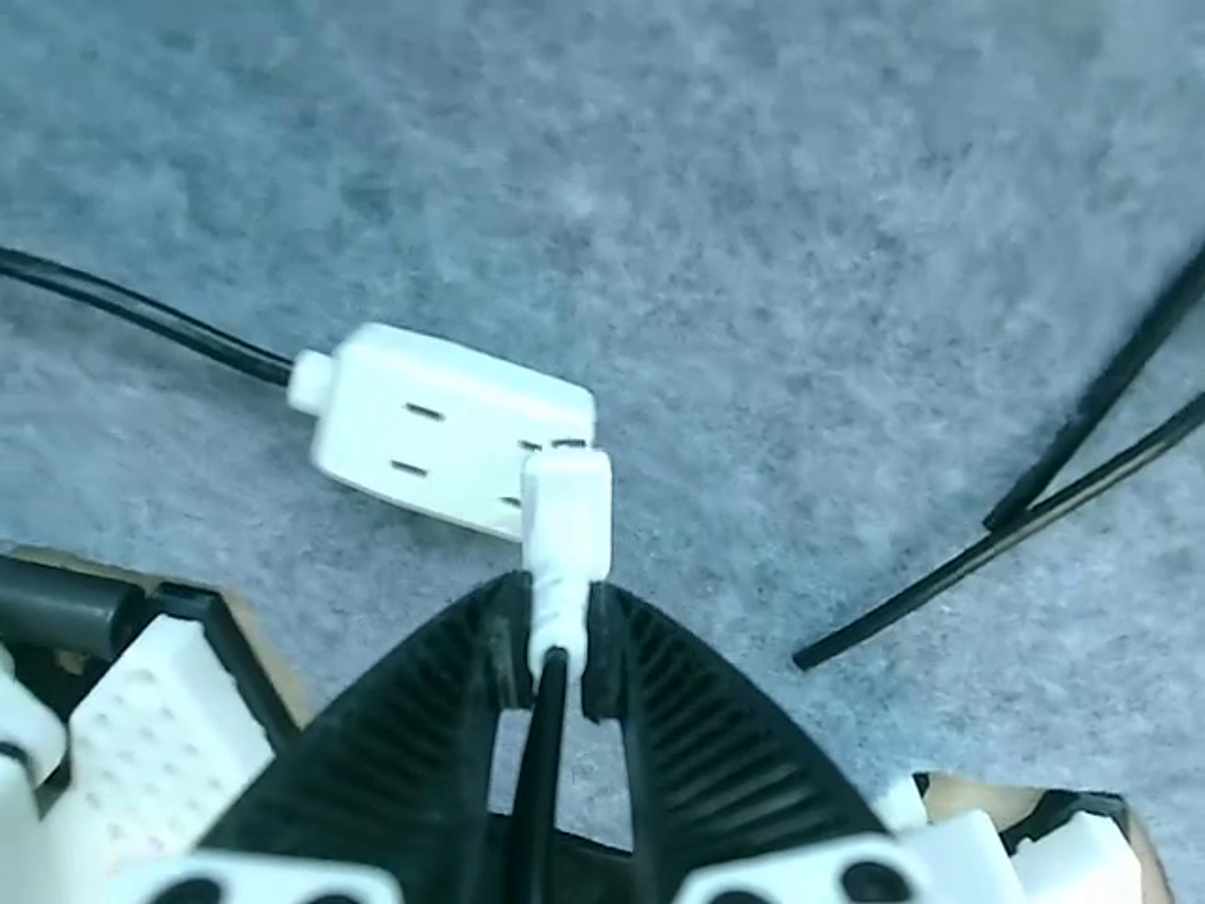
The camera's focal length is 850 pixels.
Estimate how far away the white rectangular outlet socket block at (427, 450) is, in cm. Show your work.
True span: about 3.2 cm
Edge pixels: (408, 507), (463, 347)
Span in the image = sqrt((463 - 408)^2 + (507 - 347)^2) = 169 px
Depth = focal length * true span / span in the image = 850 * 3.2 / 169 = 16.1 cm
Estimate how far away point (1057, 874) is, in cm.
19.6
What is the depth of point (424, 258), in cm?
16.1
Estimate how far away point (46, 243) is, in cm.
16.0
